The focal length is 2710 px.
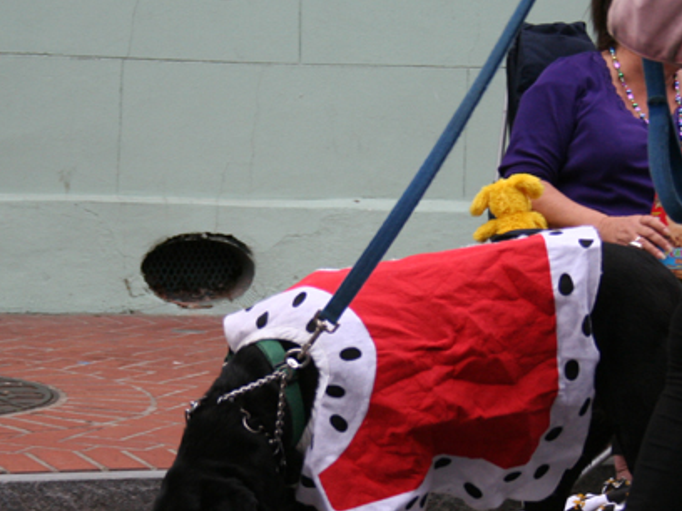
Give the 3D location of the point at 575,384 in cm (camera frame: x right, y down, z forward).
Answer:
(52, 29, 598)

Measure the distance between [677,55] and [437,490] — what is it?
163 centimetres

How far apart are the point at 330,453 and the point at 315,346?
0.76 feet

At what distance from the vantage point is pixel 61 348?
14.0 meters

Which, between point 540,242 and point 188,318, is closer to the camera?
point 540,242

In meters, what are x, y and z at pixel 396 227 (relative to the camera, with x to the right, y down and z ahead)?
(0.11, -0.05, 5.17)

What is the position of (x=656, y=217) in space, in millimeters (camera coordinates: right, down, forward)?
(941, -112, 8075)

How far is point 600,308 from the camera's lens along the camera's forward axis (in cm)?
605

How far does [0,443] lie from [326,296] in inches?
162

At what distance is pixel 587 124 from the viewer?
8449mm

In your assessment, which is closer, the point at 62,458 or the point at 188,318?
the point at 62,458

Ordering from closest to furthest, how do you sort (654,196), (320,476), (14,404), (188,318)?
1. (320,476)
2. (654,196)
3. (14,404)
4. (188,318)

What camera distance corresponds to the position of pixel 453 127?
5208mm

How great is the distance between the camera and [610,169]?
839 cm

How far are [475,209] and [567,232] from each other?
1.65 metres

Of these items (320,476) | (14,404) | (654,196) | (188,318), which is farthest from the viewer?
(188,318)

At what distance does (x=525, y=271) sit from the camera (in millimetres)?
5997

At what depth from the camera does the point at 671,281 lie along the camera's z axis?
6.15 metres

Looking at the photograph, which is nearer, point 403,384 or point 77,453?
point 403,384

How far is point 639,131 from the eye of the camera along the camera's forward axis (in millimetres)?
8432

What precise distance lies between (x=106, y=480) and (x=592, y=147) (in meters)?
2.03

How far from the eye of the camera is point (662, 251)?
7.77m

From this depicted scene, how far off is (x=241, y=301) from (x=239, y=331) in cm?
1061
